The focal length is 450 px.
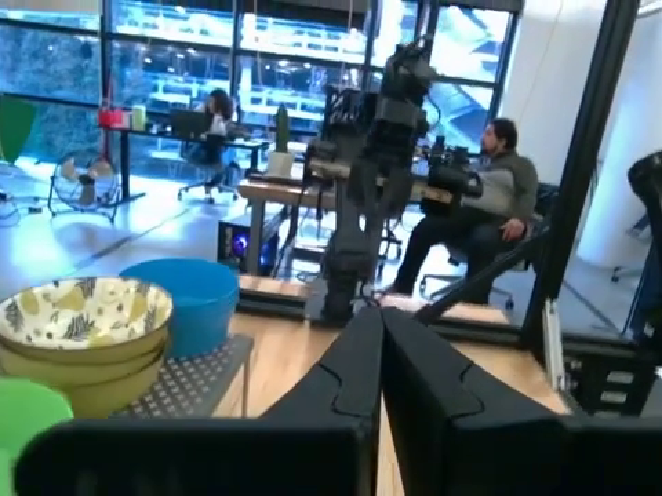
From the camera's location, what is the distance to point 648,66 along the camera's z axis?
327.4cm

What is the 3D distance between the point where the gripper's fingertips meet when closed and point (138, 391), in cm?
28.5

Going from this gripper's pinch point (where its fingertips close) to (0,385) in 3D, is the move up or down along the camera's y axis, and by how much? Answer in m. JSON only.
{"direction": "down", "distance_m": 0.064}

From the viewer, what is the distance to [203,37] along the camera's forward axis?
4123mm

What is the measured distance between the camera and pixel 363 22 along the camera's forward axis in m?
4.004

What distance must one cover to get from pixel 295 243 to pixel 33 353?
105.79 inches

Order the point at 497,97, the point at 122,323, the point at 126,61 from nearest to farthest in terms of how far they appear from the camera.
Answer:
the point at 122,323 < the point at 497,97 < the point at 126,61

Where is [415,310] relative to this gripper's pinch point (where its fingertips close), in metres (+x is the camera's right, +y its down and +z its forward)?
(0.156, 0.105, 0.774)

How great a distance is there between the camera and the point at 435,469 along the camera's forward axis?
0.216 feet

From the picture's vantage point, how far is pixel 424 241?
2703mm

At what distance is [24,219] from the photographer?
12.303 feet

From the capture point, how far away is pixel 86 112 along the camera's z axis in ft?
14.317

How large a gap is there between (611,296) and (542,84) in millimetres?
1751

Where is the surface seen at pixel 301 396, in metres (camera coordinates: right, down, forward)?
(-0.004, 0.021, 0.064)

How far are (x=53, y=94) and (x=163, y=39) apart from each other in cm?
123.1

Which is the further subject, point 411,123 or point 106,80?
point 106,80

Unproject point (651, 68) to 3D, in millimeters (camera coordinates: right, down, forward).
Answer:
(2403, -1348, 3261)

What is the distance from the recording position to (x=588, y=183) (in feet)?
2.312

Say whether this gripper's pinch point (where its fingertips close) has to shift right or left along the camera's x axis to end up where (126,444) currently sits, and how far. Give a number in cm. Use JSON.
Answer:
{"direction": "left", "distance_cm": 2.9}

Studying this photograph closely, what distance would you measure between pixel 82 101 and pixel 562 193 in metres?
4.746

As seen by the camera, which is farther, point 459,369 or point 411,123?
point 411,123

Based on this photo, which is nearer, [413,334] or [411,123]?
[413,334]

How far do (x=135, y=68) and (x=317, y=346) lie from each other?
171.19 inches

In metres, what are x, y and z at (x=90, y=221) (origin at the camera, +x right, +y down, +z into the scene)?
(-2.086, -0.233, 3.912)

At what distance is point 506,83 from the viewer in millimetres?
3615

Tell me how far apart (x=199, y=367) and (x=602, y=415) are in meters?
0.766

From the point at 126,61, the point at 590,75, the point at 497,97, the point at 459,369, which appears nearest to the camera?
the point at 459,369
